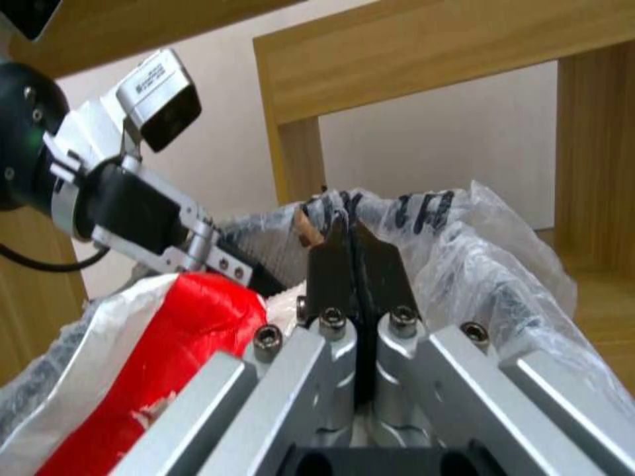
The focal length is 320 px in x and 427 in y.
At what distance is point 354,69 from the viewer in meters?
0.41

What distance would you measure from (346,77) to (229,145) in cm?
58.7

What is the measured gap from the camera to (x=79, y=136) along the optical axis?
169mm

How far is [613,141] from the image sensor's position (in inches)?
22.29

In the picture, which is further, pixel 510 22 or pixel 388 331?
pixel 510 22

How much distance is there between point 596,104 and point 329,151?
0.59 metres

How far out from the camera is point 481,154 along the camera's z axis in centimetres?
88.1

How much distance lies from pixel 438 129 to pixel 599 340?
542 millimetres

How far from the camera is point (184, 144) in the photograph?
3.089ft

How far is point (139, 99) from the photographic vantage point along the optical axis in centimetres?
18.4

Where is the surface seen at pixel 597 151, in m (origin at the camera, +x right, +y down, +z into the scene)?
(0.532, -0.124, 0.607)

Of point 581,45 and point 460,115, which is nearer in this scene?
point 581,45

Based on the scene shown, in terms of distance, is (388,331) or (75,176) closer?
(388,331)

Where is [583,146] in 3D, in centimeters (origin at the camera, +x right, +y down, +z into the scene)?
(53.5, -13.9, 64.2)

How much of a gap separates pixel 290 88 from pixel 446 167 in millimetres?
613

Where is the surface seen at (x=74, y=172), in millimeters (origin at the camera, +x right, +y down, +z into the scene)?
(-126, -25, 164)

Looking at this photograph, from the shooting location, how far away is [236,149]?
92.5cm

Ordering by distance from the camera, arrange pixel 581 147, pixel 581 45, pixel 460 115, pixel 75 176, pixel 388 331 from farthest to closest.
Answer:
1. pixel 460 115
2. pixel 581 147
3. pixel 581 45
4. pixel 75 176
5. pixel 388 331

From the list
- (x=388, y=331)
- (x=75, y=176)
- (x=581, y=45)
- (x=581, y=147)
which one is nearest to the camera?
(x=388, y=331)

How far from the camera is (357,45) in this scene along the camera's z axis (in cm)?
40.8

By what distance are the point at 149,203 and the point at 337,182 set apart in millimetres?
776

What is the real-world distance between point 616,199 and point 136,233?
2.473 ft

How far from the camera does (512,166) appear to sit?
0.88 metres
